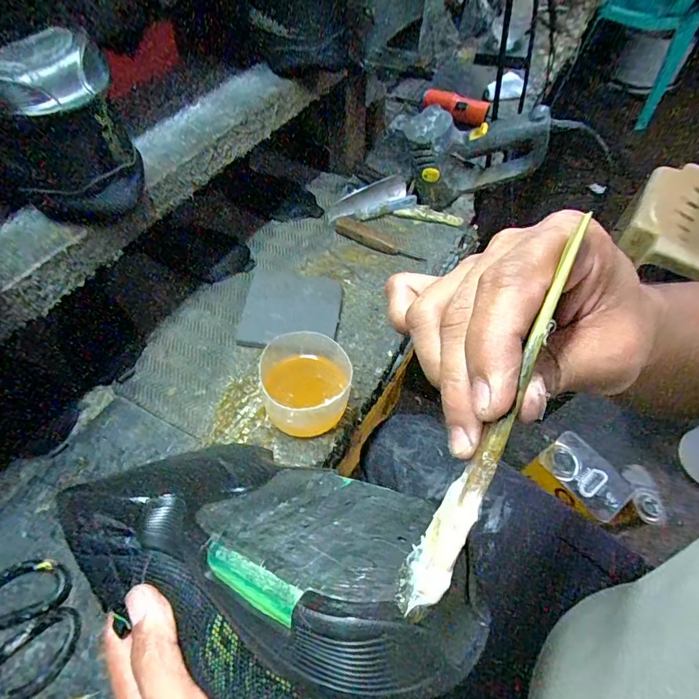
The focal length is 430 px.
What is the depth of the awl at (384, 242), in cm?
62.9
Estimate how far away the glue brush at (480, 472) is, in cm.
14.2
